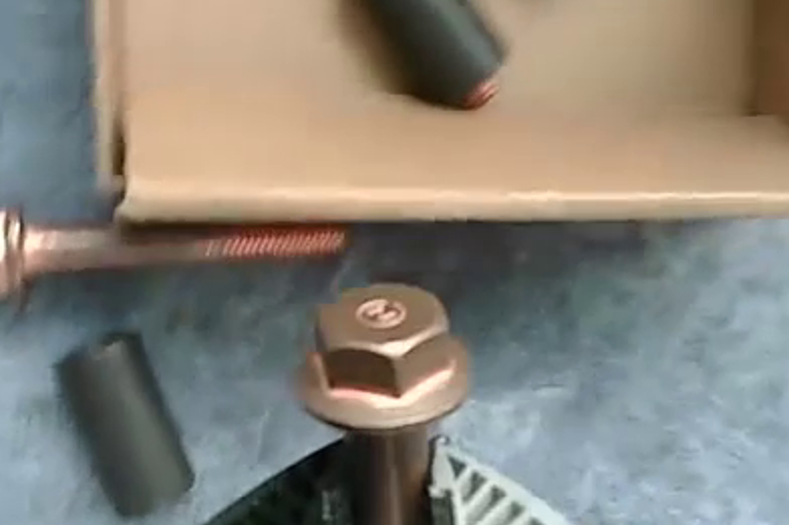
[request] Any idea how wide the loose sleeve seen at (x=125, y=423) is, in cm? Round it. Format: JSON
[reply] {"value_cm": 2}
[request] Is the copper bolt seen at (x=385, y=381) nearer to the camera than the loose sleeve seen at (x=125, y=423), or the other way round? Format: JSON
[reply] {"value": "copper bolt"}
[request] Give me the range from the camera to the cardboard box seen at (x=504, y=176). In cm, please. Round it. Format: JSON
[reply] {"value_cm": 17}
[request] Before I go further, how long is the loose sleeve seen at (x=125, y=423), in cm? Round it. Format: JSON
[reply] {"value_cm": 4}
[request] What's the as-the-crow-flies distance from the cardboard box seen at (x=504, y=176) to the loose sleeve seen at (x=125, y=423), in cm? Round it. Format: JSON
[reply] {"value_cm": 9}
